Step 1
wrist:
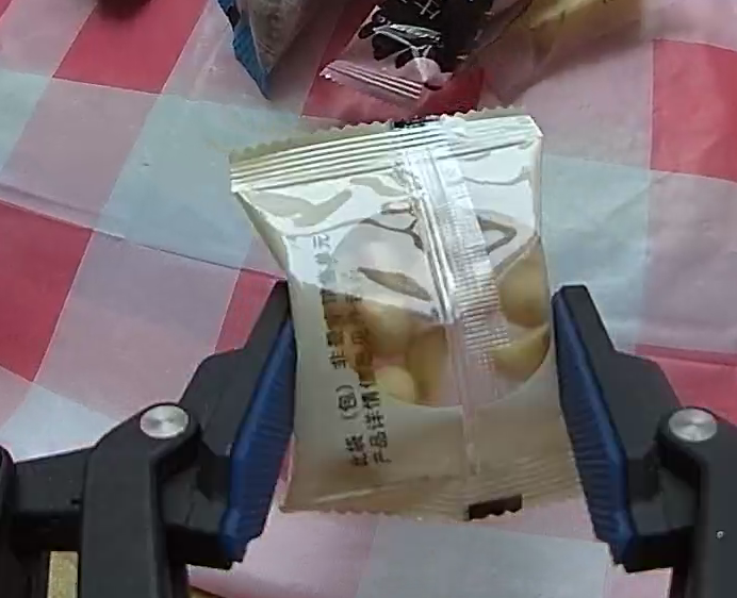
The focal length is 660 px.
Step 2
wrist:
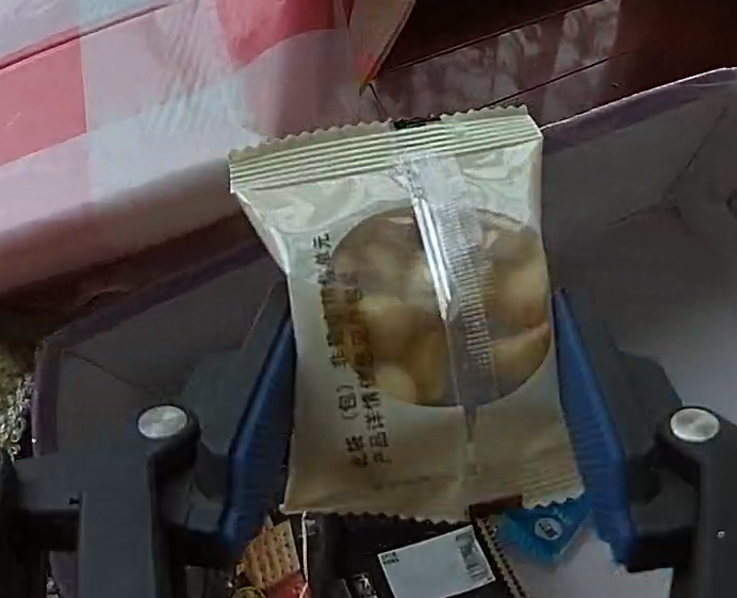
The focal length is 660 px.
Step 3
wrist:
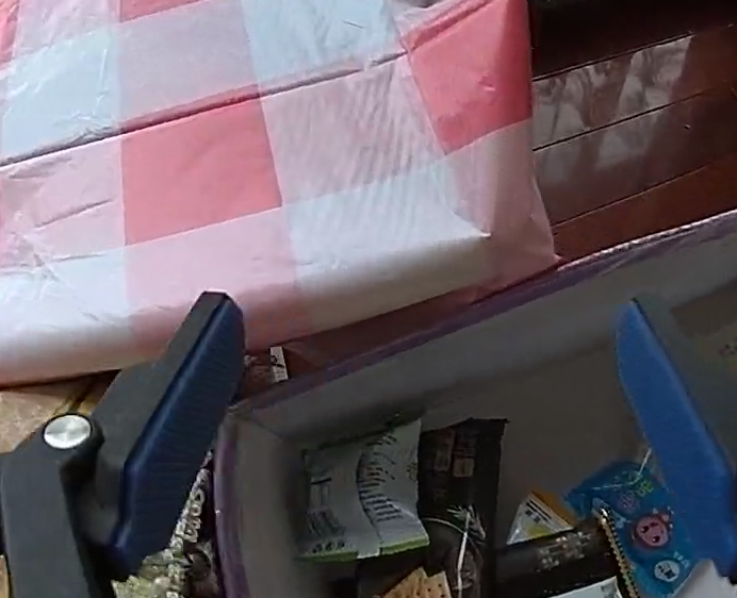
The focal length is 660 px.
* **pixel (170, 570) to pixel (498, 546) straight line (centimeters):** 16
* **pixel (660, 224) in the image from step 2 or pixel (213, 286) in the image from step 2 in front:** pixel (213, 286) in the image from step 2
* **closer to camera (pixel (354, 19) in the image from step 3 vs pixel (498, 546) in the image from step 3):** pixel (354, 19) in the image from step 3
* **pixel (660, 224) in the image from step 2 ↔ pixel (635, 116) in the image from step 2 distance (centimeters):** 11
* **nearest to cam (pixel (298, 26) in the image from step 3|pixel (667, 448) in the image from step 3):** pixel (667, 448) in the image from step 3
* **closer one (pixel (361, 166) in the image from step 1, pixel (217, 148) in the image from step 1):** pixel (361, 166) in the image from step 1
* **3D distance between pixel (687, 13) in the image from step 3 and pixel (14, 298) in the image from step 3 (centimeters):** 119
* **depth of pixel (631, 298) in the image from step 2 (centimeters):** 31
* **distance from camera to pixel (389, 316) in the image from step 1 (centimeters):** 11
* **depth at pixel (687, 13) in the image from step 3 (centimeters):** 102
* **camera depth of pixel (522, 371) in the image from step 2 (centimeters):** 11
